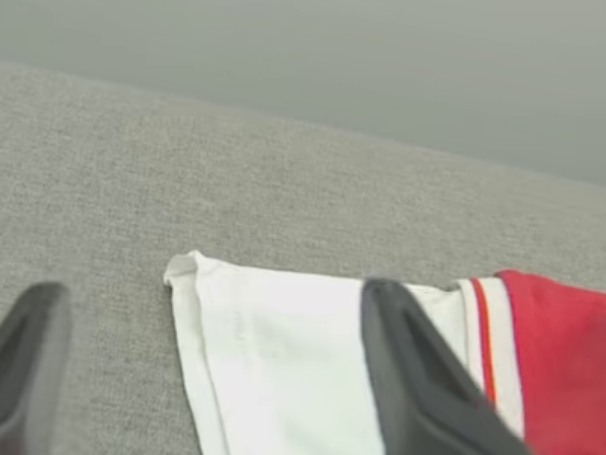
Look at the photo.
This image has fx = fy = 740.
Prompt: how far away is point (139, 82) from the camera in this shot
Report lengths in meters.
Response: About 0.653 m

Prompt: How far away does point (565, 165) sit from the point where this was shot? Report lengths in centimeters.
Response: About 72.0 cm

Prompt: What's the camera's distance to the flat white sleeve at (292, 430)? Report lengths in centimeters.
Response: About 22.8 cm

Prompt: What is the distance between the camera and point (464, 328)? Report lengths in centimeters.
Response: About 28.7 cm

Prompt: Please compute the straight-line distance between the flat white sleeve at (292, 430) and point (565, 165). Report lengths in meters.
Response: About 0.560 m

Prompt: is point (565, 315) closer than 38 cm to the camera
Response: Yes

